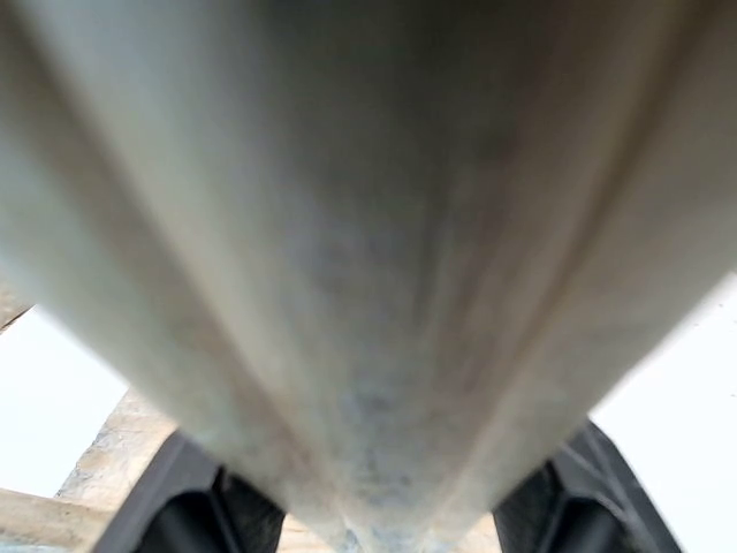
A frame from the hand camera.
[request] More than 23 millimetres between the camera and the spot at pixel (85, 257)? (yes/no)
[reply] Yes
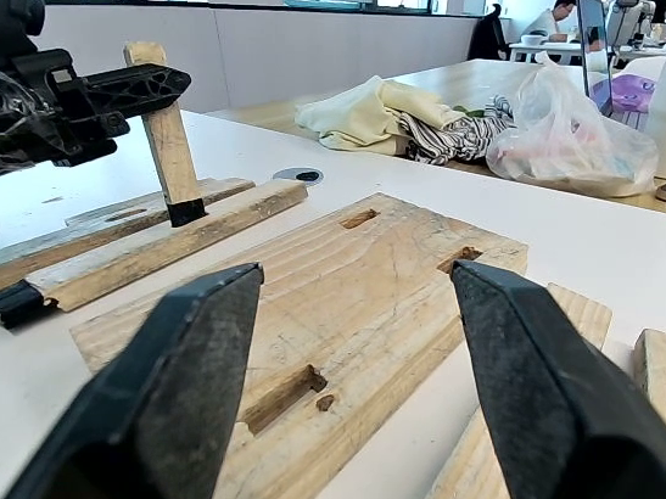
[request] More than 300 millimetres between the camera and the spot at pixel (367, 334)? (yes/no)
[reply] No
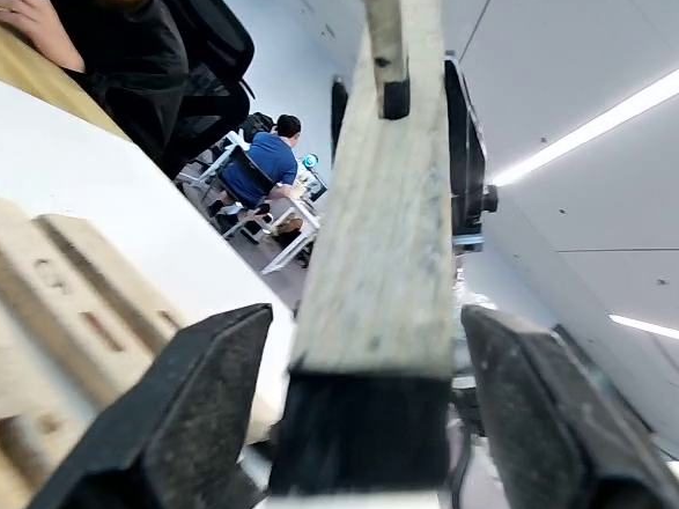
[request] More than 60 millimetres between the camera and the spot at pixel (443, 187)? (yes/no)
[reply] Yes
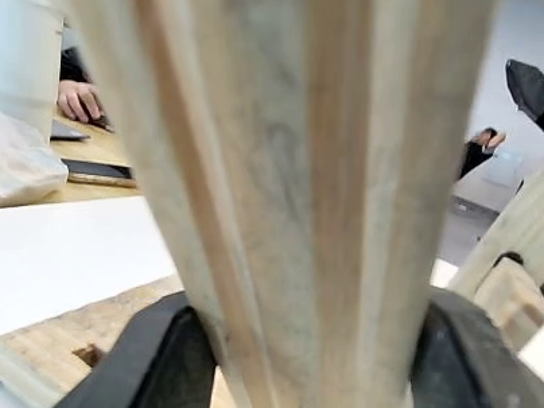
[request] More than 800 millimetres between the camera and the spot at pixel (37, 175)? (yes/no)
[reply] No
